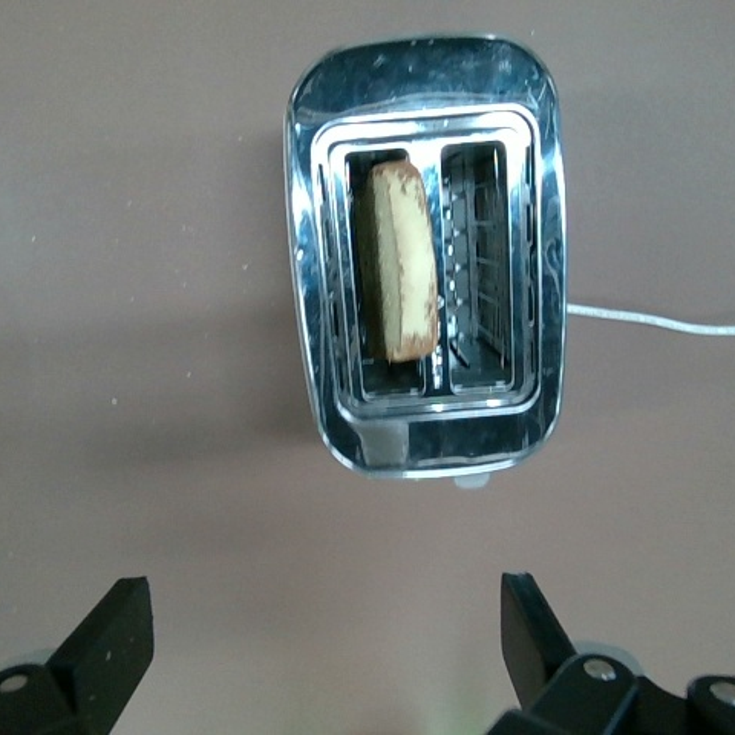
what move, relative to the hand itself, reaches the silver two-slot toaster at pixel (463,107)
No need to be exact.
That's 3 inches to the right, 7 inches up and 7 inches forward.
